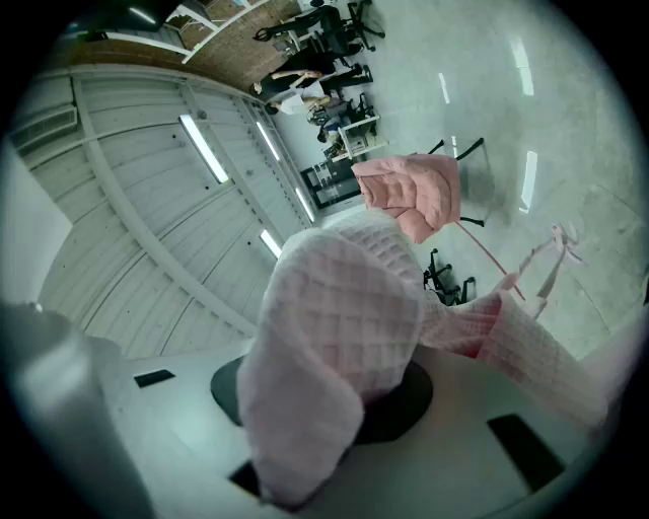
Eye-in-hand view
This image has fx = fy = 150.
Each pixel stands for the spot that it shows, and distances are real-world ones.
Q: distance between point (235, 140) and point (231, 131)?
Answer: That's roughly 262mm.
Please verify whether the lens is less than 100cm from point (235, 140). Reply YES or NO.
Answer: NO
